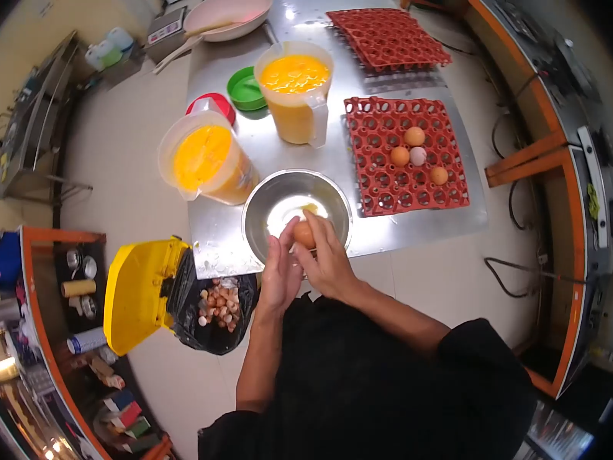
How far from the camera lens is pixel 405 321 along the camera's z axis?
1.118ft

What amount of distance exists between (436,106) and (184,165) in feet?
2.045

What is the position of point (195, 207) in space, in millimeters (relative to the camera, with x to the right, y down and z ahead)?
(-271, -55, 530)

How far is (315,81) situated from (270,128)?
0.236 metres

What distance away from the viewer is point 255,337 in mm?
346

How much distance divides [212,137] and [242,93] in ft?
0.868

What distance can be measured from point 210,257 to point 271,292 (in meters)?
0.276

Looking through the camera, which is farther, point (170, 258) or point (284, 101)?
point (170, 258)

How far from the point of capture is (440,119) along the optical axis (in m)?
0.494

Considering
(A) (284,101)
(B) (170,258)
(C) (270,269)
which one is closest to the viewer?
(C) (270,269)

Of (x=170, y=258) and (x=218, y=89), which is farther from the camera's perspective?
(x=170, y=258)

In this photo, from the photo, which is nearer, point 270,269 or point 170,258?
point 270,269

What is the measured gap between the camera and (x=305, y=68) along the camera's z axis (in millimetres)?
355

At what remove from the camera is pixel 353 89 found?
22.82 inches

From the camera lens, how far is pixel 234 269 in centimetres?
52.8

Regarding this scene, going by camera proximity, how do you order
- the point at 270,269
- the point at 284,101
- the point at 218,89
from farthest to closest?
the point at 218,89 > the point at 284,101 > the point at 270,269

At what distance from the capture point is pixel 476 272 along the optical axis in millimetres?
1226

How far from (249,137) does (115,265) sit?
48.9 centimetres

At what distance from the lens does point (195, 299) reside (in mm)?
898

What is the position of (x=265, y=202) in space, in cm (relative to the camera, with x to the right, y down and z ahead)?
(-8.5, -5.8, 48.6)

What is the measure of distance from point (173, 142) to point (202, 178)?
0.292ft

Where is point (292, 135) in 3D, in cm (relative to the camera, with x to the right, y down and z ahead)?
(-3.2, -21.1, 50.0)

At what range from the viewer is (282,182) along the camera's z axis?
0.491 metres
